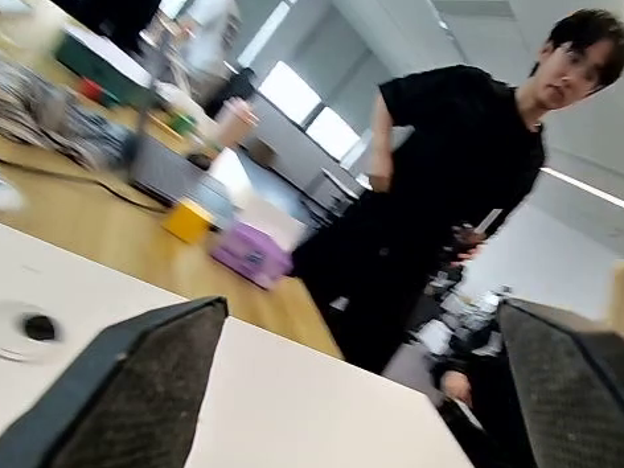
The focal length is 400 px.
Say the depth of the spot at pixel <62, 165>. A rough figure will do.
The spot at pixel <62, 165> sits 62 cm from the camera.
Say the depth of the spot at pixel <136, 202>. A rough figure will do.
The spot at pixel <136, 202> sits 67 cm from the camera.
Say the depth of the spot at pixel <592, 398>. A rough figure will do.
The spot at pixel <592, 398> sits 6 cm from the camera.
